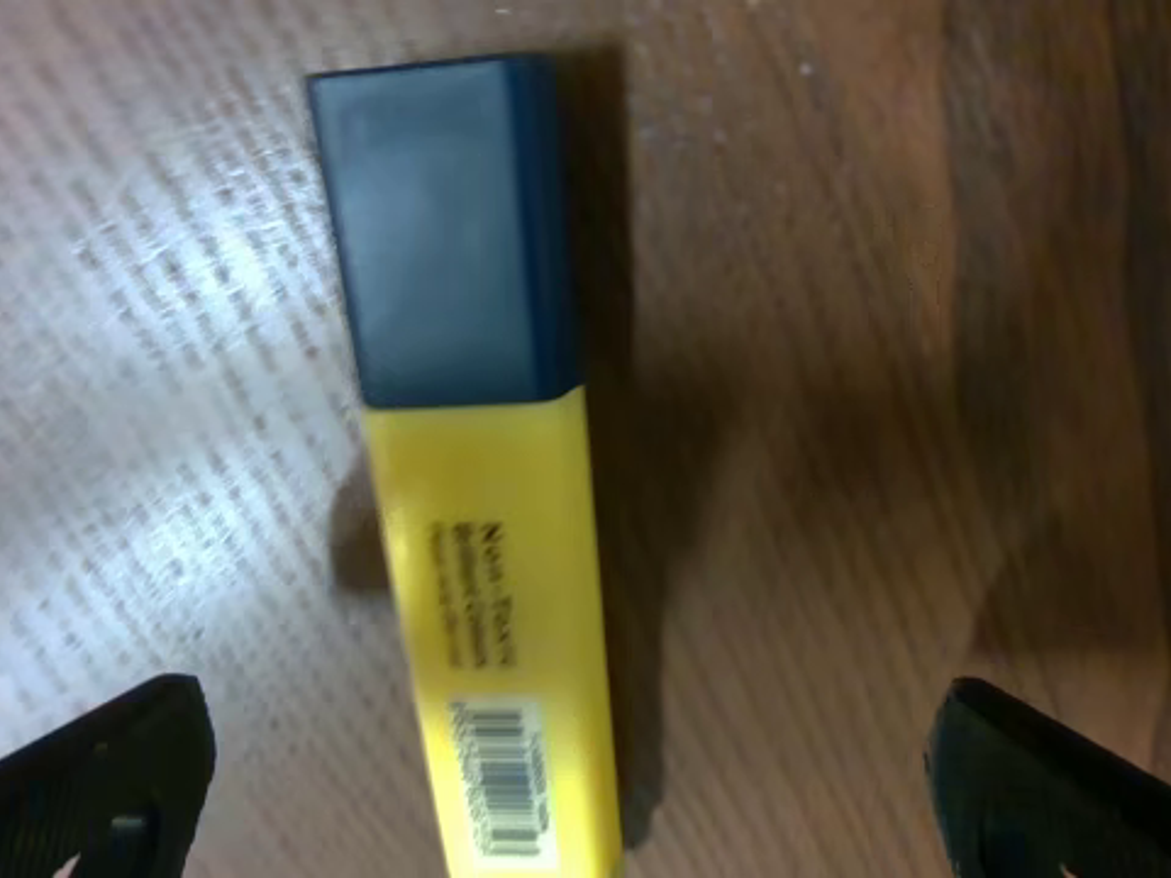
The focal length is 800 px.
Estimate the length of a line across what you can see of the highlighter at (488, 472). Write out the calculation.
Physical span ≈ 2.4 cm
Edge pixels: (375, 484), (589, 463)
Span in the image = √((589 − 375)² + (484 − 463)²) = 215 px
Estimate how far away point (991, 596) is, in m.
0.104
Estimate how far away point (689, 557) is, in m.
0.106
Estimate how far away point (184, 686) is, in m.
0.090
